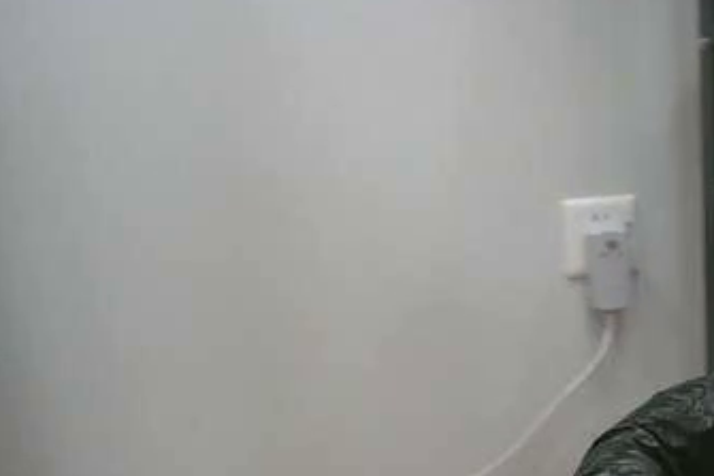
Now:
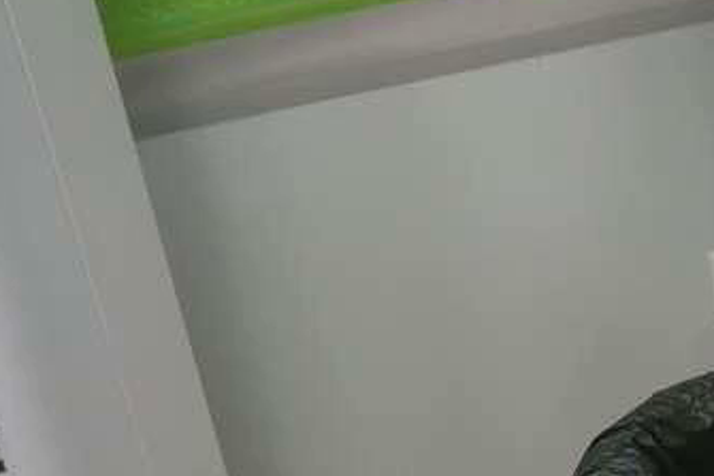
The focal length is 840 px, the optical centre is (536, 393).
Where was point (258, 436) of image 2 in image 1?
[4, 370]
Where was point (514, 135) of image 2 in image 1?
[351, 38]
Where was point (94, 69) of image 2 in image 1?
out of view
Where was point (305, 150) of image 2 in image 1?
[86, 18]
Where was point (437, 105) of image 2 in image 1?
out of view
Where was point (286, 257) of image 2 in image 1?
[53, 149]
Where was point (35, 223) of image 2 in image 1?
out of view
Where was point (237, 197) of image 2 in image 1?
out of view
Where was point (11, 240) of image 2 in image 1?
out of view
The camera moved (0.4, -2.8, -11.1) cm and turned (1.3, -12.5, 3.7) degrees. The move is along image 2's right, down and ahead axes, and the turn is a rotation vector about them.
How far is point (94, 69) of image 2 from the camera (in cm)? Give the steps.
Same point in image 1: out of view, so can't triangulate
Depth: about 64.8 cm
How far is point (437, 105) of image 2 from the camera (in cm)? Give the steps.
Same point in image 1: out of view, so can't triangulate
Depth: about 94.8 cm
